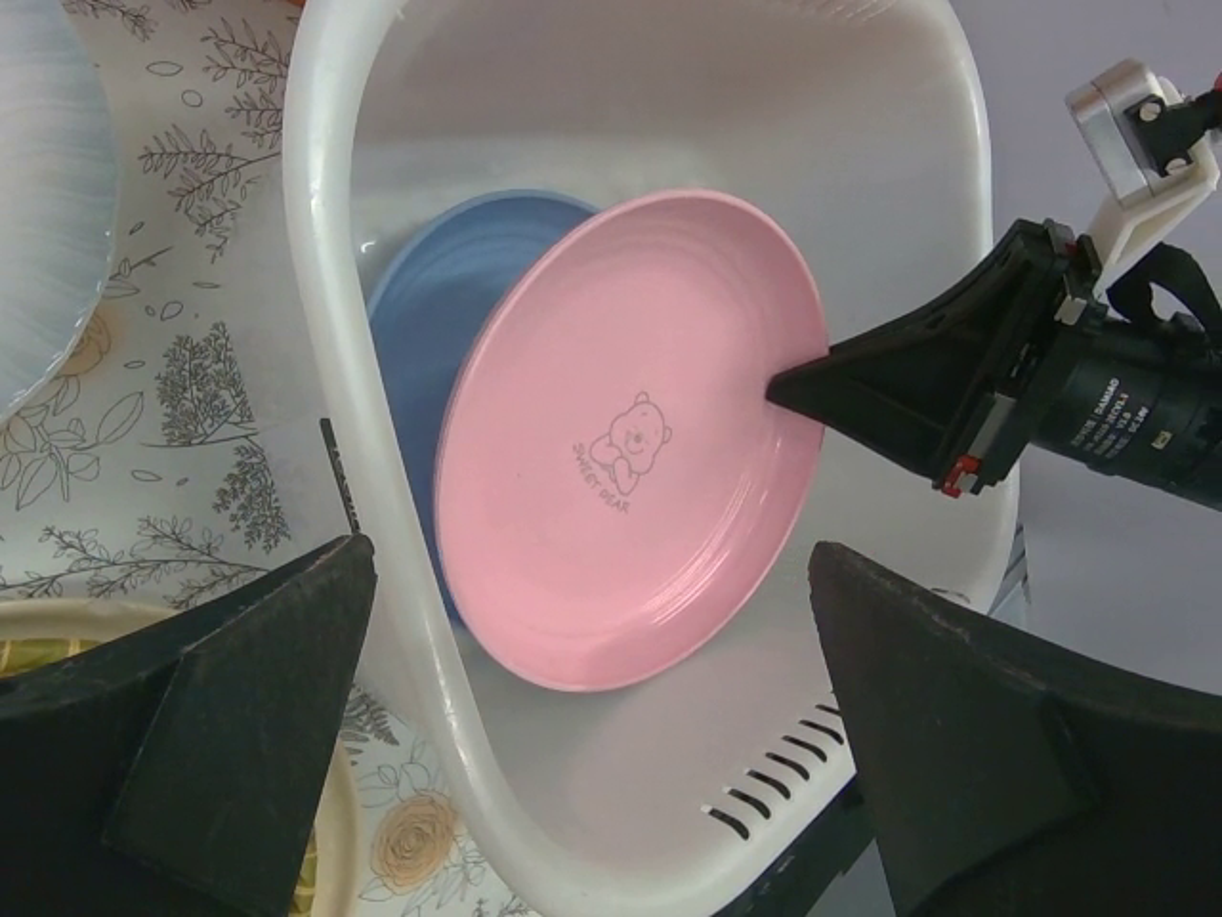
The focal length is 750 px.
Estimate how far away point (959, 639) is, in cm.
9.2
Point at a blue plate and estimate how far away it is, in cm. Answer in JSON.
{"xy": [443, 285], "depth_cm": 30.8}
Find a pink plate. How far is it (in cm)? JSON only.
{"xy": [621, 476], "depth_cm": 30.5}
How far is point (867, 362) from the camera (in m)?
0.316
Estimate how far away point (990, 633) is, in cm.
9.5
